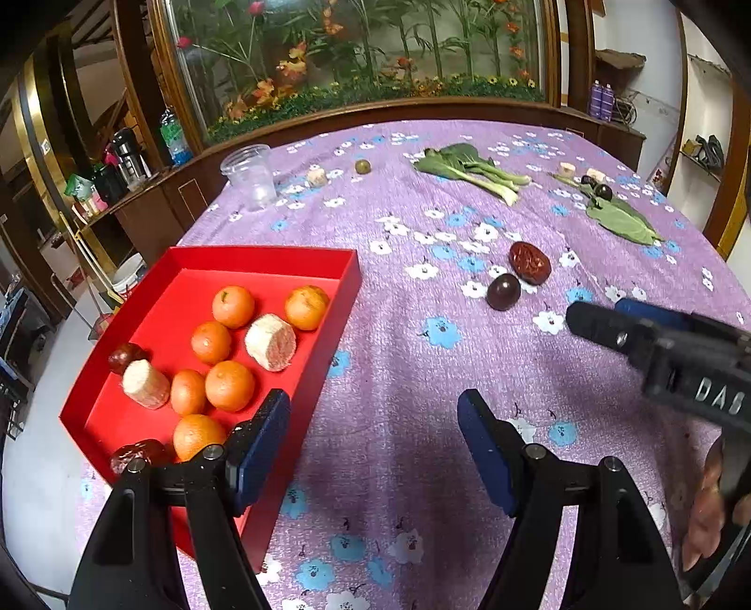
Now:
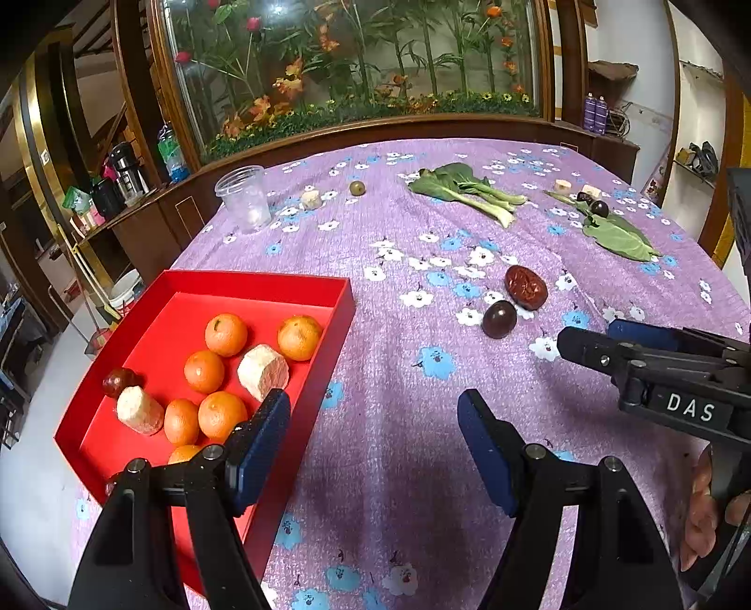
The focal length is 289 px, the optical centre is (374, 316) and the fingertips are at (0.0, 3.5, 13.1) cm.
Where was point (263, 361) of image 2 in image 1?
[270, 329]
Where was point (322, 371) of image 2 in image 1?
[329, 340]
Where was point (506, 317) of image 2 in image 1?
[510, 290]
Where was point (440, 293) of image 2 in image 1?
[446, 267]
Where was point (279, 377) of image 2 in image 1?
[286, 346]
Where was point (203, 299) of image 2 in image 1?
[209, 274]
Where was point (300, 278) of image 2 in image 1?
[307, 251]
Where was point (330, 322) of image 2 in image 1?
[337, 293]
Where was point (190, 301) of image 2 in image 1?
[196, 277]
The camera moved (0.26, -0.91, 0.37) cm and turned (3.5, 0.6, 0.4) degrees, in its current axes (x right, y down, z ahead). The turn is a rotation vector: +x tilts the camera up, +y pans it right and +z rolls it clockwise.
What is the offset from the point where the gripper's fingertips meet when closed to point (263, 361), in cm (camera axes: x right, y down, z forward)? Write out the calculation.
Same point in image 1: (270, 329)
Lens distortion: too large to triangulate
Estimated depth ≈ 17.4 cm
Right of the camera ≈ -7.2 cm
Down from the camera ≈ 2.9 cm
Offset = (right, down, depth) − fingertips = (-7.2, 2.9, 17.4) − (0.0, 3.5, 13.1) = (-7.2, -0.6, 4.3) cm
Between the fingers? no
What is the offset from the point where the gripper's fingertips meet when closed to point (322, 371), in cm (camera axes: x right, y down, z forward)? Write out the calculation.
Same point in image 1: (329, 340)
Lens distortion: too large to triangulate
Estimated depth ≈ 18.1 cm
Right of the camera = (x − centre x) × depth / focal length = (322 − 374) × 18.1 / 289 = -3.3 cm
Down from the camera = (y − centre y) × depth / focal length = (371 − 316) × 18.1 / 289 = 3.4 cm
Offset = (right, down, depth) − fingertips = (-3.3, 3.4, 18.1) − (0.0, 3.5, 13.1) = (-3.3, -0.1, 5.0) cm
Between the fingers? no
